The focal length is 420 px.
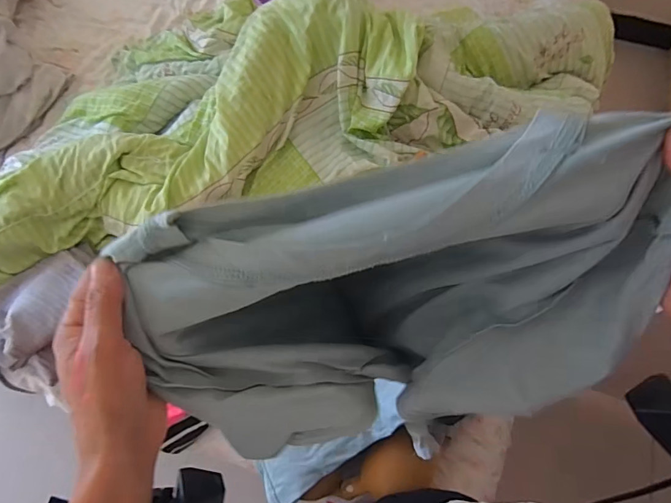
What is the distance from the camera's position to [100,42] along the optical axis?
1207 mm

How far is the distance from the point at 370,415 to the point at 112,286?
0.693ft

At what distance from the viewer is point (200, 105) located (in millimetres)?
960

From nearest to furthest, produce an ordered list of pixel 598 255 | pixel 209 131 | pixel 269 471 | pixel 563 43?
pixel 598 255 → pixel 269 471 → pixel 209 131 → pixel 563 43

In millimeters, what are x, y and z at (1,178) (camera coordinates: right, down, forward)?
(-663, -144, 814)

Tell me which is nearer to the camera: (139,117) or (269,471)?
(269,471)

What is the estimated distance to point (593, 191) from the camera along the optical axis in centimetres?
22.9

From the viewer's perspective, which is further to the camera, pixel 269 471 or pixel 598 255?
pixel 269 471

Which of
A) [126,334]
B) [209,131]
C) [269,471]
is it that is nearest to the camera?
[126,334]

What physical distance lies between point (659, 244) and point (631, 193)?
0.118 ft

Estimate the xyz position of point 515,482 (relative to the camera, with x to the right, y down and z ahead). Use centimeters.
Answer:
(35.2, 45.6, 82.0)

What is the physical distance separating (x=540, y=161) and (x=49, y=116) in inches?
47.87

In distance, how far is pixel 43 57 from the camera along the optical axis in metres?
1.145

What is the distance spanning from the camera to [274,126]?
2.999ft

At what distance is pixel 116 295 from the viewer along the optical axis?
0.231 m

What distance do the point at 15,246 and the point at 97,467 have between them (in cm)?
82.6

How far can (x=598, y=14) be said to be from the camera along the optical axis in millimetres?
1043

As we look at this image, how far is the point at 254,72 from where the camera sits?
2.909 ft

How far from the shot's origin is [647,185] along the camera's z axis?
0.776ft

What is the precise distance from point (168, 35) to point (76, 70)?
10.75 inches

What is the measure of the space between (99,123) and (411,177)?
0.953 m

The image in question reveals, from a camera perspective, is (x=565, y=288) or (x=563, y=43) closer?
(x=565, y=288)

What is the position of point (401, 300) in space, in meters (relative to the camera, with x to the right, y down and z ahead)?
(0.056, 0.043, 0.366)
